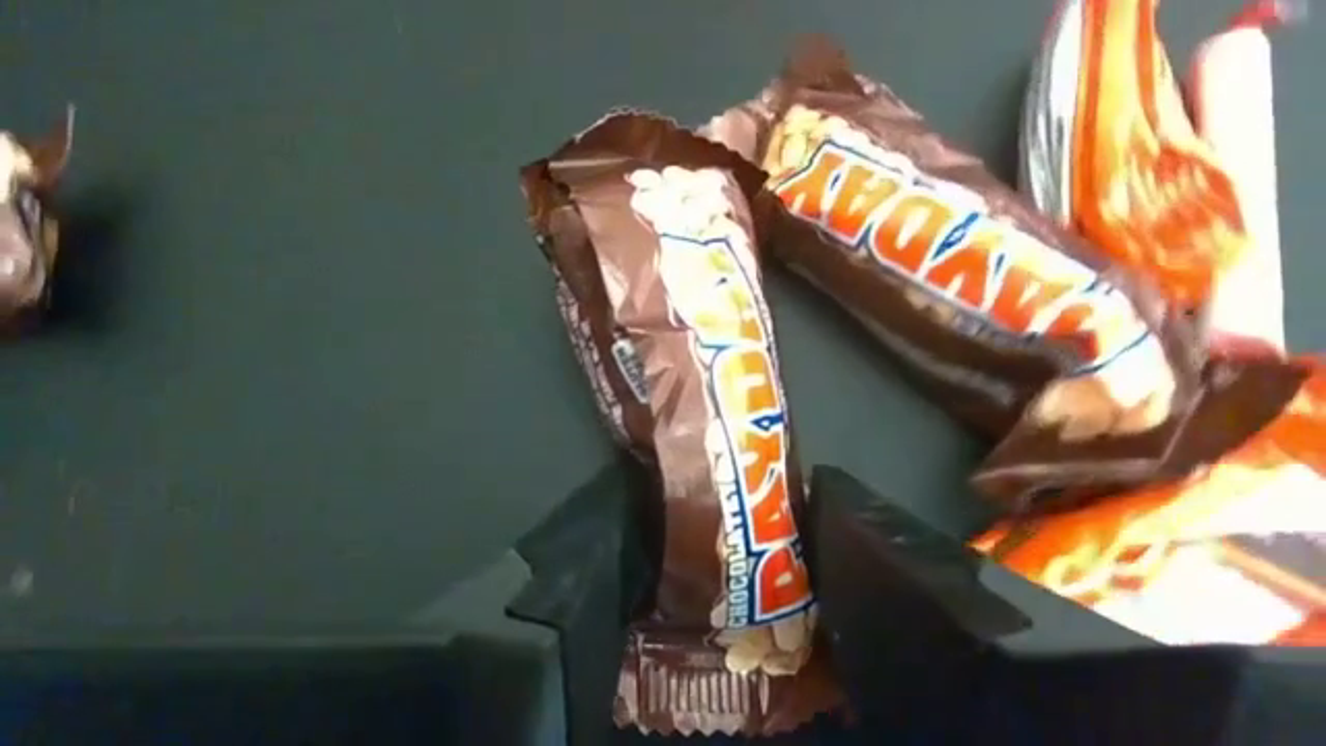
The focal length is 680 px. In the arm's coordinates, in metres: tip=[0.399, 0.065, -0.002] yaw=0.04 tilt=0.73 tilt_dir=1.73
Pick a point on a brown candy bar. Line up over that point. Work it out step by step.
Brown candy bar: pixel (695, 355)
Going straight down, the gripper lands at: (732, 492)
Gap right in the picture ≈ -0.004 m
Gap up in the picture ≈ 0.015 m
Picture right, in the arm's axes = (cos(yaw), sin(yaw)) = (cos(0.04), sin(0.04)) = (0.999, 0.040)
Picture up, in the arm's axes = (-sin(yaw), cos(yaw)) = (-0.040, 0.999)
Move = gap right * picture right + gap up * picture up = -0.004 * (0.999, 0.040) + 0.015 * (-0.040, 0.999) = (-0.005, 0.015) m
Target = tip + move = (0.399, 0.065) + (-0.005, 0.015) = (0.394, 0.080) m
Length of the move = sqrt((-0.005)^2 + 0.015^2) = 0.016 m
Lined up already (within 0.02 m)? 0.016 < 0.02, so yes
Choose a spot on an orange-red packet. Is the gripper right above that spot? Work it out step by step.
Orange-red packet: pixel (1140, 168)
Going straight down, the gripper lands at: (732, 492)
Gap right in the picture ≈ 0.064 m
Gap up in the picture ≈ 0.044 m
Picture right, in the arm's axes = (cos(yaw), sin(yaw)) = (cos(0.04), sin(0.04)) = (0.999, 0.040)
Picture up, in the arm's axes = (-sin(yaw), cos(yaw)) = (-0.040, 0.999)
Move = gap right * picture right + gap up * picture up = 0.064 * (0.999, 0.040) + 0.044 * (-0.040, 0.999) = (0.062, 0.047) m
Target = tip + move = (0.399, 0.065) + (0.062, 0.047) = (0.461, 0.112) m
Length of the move = sqrt(0.062^2 + 0.047^2) = 0.078 m
Lined up (within 0.02 m)? 0.078 >= 0.02, so no
